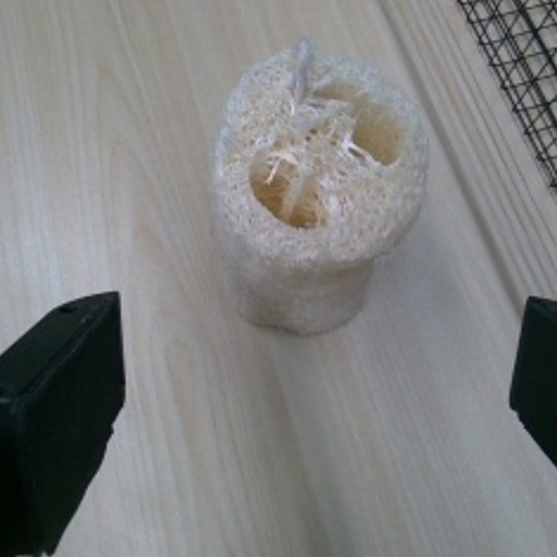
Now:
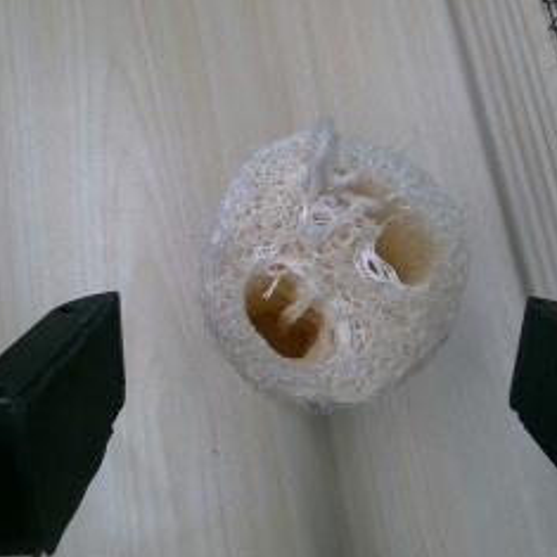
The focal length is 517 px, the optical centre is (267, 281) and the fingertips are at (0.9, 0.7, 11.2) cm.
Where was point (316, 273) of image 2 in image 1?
[307, 156]
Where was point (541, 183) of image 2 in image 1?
[478, 139]
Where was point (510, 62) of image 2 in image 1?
[439, 49]
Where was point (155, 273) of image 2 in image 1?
[154, 238]
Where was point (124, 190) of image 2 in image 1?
[120, 172]
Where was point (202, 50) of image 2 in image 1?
[180, 56]
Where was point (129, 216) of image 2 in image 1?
[126, 194]
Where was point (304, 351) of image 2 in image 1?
[304, 225]
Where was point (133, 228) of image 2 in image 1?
[131, 202]
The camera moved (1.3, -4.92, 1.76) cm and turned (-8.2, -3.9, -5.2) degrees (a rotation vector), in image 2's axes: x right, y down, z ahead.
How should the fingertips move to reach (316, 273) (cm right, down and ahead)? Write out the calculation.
Same point in image 1: (307, 156)
Lens distortion: small
Corrected for the turn = (307, 156) rotated by (8.2, 3.9, 5.2) degrees = (361, 79)
Disparity in y = 79 − 273 = -194 px
Pixels from centre = 79 − 281 = -202 px
Depth = (focal length × move down − pixels from centre × move ahead) / disparity = (517 × (-4.92) − (-202) × 1.76) / (-194) = (-2543.64 − (-355.52)) / (-194) = -2188.12 / (-194) = 11.3 cm
Right of the camera = (x − centre x) × depth / focal length = (316 − 267) × 11.3 / 517 = 1.1 cm
Down from the camera = (y − centre y) × depth / focal length = (273 − 281) × 11.3 / 517 = -0.2 cm
Offset = (right, down, depth) − fingertips = (1.1, -0.2, 11.3) − (0.9, 0.7, 11.2) = (0.2, -0.9, 0.1) cm
If I closed now, would that point be between the fingertips? yes
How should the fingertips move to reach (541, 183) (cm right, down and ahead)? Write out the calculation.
Same point in image 1: (478, 139)
Lens distortion: small
Corrected for the turn = (478, 139) rotated by (8.2, 3.9, 5.2) degrees = (549, 73)
Disparity in y = 73 − 183 = -110 px
Pixels from centre = 73 − 281 = -208 px
Depth = (focal length × move down − pixels from centre × move ahead) / disparity = (517 × (-4.92) − (-208) × 1.76) / (-110) = (-2543.64 − (-366.08)) / (-110) = -2177.56 / (-110) = 19.8 cm
Right of the camera = (x − centre x) × depth / focal length = (541 − 267) × 19.8 / 517 = 10.5 cm
Down from the camera = (y − centre y) × depth / focal length = (183 − 281) × 19.8 / 517 = -3.8 cm
Offset = (right, down, depth) − fingertips = (10.5, -3.8, 19.8) − (0.9, 0.7, 11.2) = (9.6, -4.5, 8.6) cm
If I closed now, would that point be between the fingertips? no
